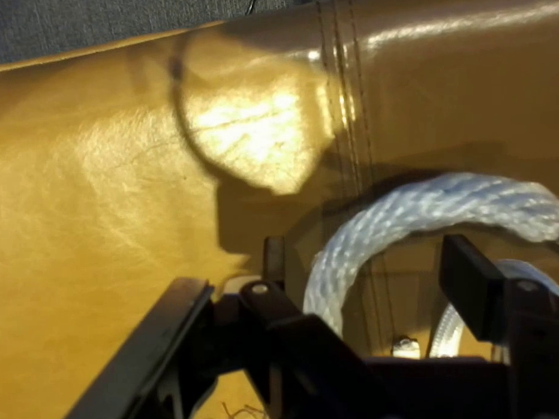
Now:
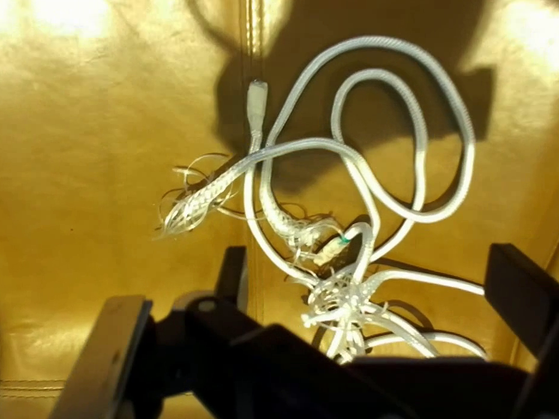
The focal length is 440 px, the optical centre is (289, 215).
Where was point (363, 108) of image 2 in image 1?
hidden
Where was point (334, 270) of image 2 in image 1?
out of view
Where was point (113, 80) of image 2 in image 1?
hidden
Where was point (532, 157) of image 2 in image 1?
out of view
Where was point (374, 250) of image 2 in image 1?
out of view
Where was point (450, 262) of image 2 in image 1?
out of view
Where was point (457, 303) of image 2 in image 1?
out of view
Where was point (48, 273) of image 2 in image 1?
out of view
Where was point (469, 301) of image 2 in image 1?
out of view
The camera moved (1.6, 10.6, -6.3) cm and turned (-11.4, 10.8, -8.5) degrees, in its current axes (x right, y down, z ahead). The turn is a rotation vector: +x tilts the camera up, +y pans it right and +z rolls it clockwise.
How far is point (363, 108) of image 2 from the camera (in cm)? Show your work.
Same point in image 1: hidden, so can't triangulate
Depth ~ 26.5 cm
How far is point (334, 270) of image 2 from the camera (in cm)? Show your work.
Same point in image 1: out of view, so can't triangulate
Depth ~ 32.4 cm
